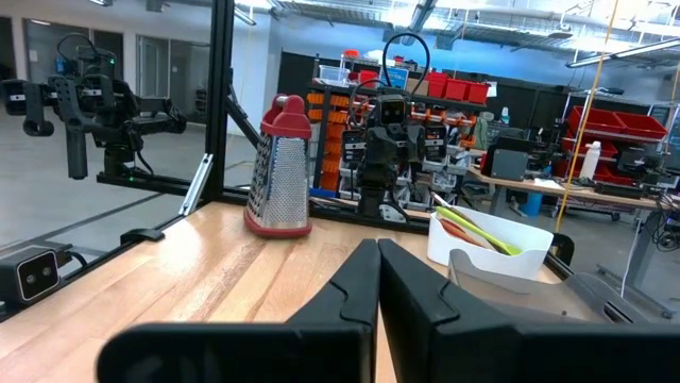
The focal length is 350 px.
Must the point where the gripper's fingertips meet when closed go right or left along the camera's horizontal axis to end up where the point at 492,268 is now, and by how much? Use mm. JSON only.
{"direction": "right", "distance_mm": 236}

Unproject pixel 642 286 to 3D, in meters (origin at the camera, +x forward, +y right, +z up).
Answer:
(2.663, 2.342, -0.722)

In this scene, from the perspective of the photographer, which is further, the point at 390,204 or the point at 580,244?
the point at 580,244

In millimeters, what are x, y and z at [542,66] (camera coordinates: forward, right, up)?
(4804, 2821, 1785)

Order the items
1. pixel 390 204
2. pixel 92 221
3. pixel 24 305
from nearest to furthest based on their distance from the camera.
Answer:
pixel 24 305, pixel 390 204, pixel 92 221

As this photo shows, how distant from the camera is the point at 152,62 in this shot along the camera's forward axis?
4.84 meters

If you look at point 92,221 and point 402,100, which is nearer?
point 402,100

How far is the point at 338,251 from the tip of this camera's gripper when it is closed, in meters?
0.52

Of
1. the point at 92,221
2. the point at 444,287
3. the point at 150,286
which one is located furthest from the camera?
the point at 92,221

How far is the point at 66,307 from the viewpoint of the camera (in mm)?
372

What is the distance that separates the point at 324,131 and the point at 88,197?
2147mm

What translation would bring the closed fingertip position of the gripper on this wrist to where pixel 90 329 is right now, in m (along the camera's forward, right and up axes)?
(0.237, -0.264, -0.118)

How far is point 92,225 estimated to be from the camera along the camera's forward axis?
247.6cm

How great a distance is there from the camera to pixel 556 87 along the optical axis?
4.41 metres

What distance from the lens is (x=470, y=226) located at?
644 millimetres

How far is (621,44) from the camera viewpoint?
14.528 ft

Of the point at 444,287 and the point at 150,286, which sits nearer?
the point at 444,287

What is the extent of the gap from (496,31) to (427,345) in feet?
18.39

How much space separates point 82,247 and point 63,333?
2.28 metres

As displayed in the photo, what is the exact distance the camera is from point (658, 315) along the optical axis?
236.5 centimetres

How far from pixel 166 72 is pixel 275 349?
18.785 ft

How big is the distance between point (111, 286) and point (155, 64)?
537.7cm

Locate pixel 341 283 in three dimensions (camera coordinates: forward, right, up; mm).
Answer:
(74, 0, -19)

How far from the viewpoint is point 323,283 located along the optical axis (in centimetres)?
50.4

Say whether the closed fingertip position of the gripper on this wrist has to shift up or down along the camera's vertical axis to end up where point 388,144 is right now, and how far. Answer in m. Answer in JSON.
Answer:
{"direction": "up", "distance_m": 0.100}

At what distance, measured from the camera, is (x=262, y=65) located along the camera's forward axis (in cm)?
514.2

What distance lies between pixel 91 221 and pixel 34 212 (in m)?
0.45
